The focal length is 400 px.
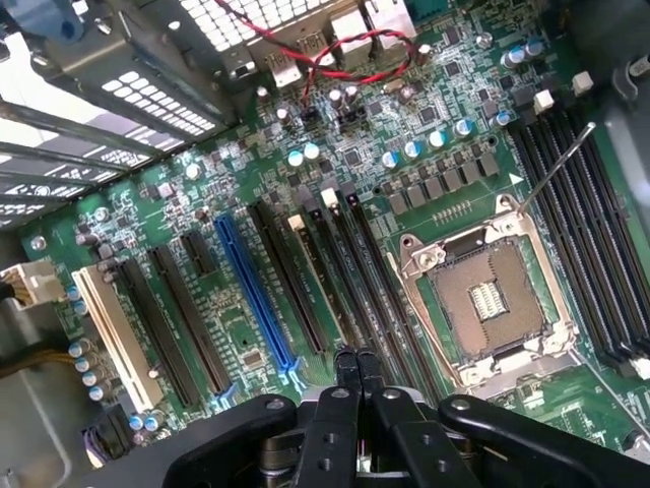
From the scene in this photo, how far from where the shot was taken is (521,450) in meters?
0.087

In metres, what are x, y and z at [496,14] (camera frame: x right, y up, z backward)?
(0.090, 0.123, -0.207)

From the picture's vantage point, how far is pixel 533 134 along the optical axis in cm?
20.9

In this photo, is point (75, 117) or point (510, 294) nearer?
point (75, 117)

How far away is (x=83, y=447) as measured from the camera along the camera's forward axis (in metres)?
0.220

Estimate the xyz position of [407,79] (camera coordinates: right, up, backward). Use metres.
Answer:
(0.044, 0.090, -0.212)

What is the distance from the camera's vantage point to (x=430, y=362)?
223 mm

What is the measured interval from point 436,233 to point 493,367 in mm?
81

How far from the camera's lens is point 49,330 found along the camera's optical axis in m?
0.227

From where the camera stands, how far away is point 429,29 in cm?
20.9

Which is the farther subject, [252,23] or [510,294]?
[510,294]

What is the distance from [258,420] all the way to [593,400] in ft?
0.705

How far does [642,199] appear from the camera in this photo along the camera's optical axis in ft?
0.682

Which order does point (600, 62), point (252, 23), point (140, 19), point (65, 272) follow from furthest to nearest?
point (65, 272) > point (600, 62) > point (252, 23) > point (140, 19)

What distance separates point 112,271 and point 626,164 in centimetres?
28.4

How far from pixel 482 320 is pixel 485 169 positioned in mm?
82

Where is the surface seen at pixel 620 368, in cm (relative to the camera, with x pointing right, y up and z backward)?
(15.1, -6.1, -20.2)

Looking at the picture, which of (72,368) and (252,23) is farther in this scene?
(72,368)

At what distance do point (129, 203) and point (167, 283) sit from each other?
0.166ft

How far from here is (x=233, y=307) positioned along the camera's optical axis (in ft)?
0.747

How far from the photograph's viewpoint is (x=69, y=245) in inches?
8.96

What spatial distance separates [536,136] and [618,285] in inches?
3.57

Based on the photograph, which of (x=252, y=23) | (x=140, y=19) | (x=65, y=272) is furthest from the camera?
(x=65, y=272)
